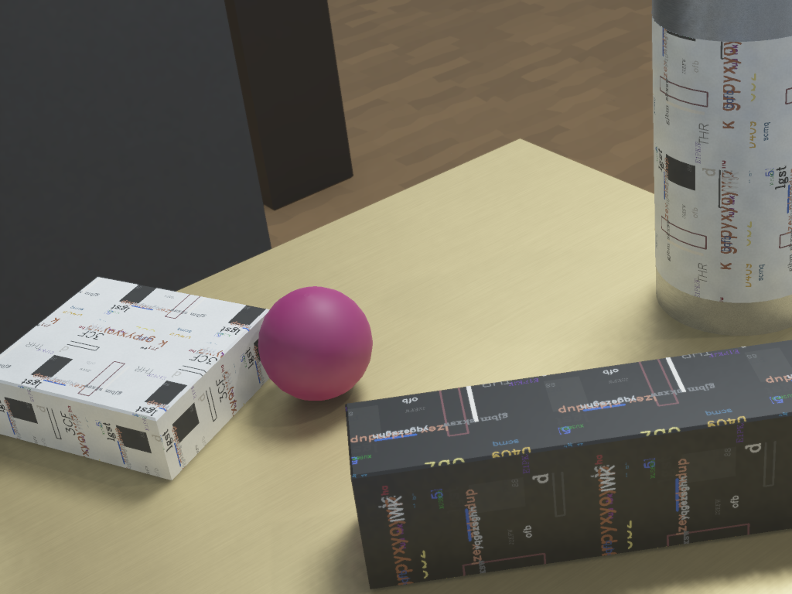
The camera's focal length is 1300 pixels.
The ball located at (315,343): less than 30 cm from camera? No.
The box located at (132,375): less than 30 cm from camera? No.
Pixel (644,235): less than 40 cm from camera? No.
Pixel (448,49): less than 600 cm from camera? Yes.
Pixel (290,150): less than 100 cm from camera? No.
Pixel (87,318): less than 26 cm from camera? No.
